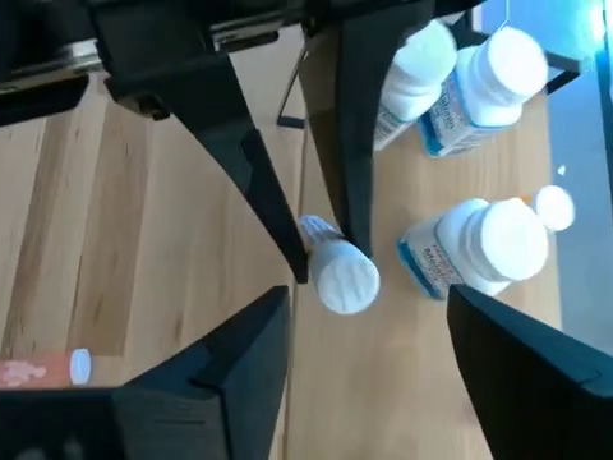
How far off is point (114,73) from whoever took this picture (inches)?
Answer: Its depth is about 3.9 inches.
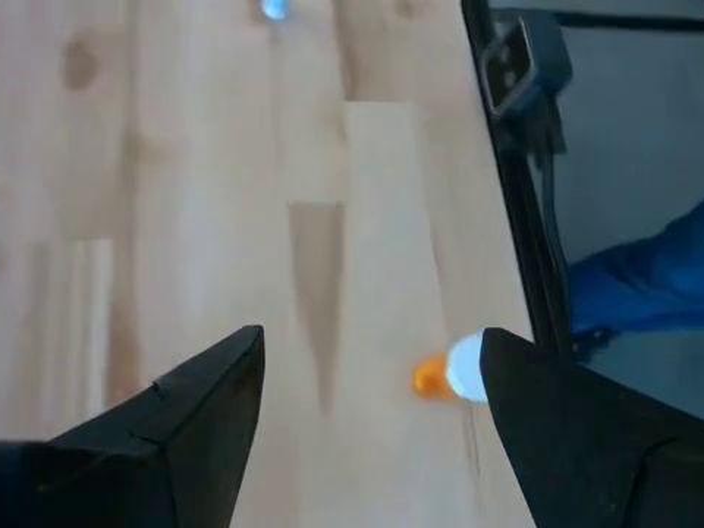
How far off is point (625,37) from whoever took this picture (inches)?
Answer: Its depth is about 61.0 inches.
